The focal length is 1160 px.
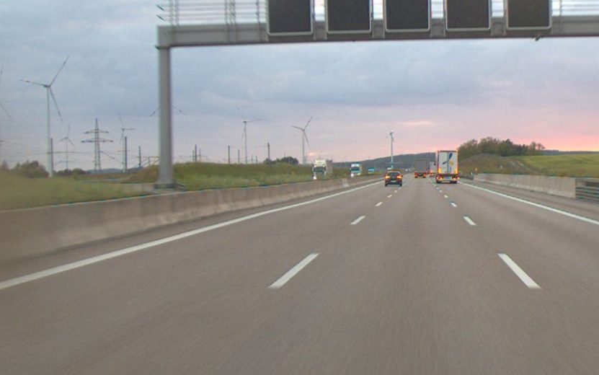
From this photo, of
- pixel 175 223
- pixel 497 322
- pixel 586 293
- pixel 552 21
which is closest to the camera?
pixel 497 322

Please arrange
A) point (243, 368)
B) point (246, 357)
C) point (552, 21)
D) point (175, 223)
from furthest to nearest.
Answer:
point (552, 21) → point (175, 223) → point (246, 357) → point (243, 368)

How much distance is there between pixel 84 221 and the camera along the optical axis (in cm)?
2472

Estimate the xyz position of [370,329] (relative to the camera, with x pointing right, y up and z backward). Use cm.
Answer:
(75, -143, -1227)

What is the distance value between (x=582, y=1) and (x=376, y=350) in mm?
26688

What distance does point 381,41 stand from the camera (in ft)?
119

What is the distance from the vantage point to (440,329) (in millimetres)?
12134

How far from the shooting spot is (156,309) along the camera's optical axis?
14481mm

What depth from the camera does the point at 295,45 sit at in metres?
36.5

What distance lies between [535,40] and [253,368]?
90.6 feet

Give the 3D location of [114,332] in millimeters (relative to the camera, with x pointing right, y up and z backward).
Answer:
(-1884, -1422, -12403)

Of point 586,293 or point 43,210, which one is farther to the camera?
point 43,210

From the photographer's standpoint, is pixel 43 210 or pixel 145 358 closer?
pixel 145 358

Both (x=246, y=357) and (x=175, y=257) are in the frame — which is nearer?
(x=246, y=357)

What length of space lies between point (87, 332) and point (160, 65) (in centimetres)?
2514

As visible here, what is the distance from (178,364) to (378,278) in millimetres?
8548

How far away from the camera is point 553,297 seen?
15277 mm

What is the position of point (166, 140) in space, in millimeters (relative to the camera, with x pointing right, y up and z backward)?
(-4084, 1408, -37078)

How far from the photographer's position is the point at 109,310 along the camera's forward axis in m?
14.4

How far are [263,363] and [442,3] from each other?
2663cm

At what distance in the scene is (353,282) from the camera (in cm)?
1778

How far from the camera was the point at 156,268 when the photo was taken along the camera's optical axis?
20.8 meters

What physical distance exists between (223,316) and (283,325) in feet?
4.40
